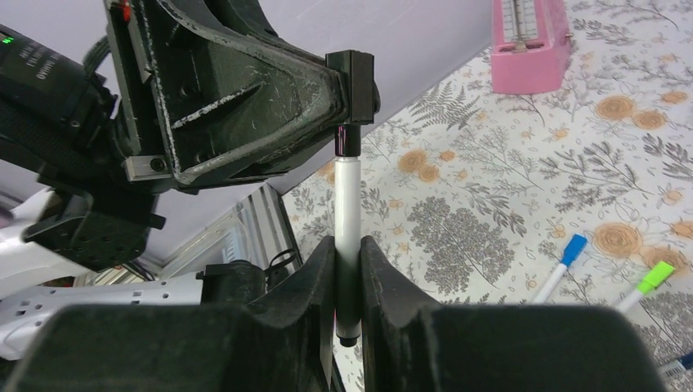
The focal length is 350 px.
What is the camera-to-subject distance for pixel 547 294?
358 millimetres

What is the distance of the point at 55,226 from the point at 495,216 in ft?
1.400

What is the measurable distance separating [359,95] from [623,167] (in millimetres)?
412

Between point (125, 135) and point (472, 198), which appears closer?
point (125, 135)

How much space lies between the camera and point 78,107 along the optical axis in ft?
0.642

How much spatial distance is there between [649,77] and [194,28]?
0.532m

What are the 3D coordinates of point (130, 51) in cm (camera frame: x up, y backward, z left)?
(6.7, -15.8, 9.9)

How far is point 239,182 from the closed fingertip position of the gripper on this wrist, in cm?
6.9

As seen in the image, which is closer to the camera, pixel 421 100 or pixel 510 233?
pixel 510 233

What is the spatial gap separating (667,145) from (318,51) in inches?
18.83

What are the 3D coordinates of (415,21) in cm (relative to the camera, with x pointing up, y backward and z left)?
(30.4, -60.0, -11.2)

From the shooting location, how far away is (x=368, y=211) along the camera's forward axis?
1.764ft

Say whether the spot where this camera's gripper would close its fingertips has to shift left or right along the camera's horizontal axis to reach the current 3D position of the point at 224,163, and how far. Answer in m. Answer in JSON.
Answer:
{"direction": "left", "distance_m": 0.048}

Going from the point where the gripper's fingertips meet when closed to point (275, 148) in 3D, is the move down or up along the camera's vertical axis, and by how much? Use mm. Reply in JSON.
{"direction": "up", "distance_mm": 38}

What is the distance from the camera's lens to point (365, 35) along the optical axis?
584 millimetres

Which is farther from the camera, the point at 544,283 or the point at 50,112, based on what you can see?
the point at 544,283

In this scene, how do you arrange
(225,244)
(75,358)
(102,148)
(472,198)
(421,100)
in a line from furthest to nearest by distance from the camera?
1. (225,244)
2. (421,100)
3. (472,198)
4. (102,148)
5. (75,358)

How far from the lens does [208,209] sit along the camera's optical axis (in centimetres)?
70.3

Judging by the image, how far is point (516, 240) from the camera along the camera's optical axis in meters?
0.406

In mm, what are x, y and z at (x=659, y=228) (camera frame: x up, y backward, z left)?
(-28, -344, -305)

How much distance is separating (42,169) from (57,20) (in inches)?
13.84

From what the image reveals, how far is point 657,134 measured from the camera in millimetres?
393

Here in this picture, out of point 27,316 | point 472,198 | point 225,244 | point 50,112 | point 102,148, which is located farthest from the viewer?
point 225,244

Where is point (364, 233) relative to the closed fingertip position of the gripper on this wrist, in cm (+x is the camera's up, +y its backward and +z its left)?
(-3.0, -37.1, -2.3)

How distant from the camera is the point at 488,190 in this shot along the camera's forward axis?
458 millimetres

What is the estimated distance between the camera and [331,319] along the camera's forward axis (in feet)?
0.361

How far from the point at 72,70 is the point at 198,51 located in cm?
9.9
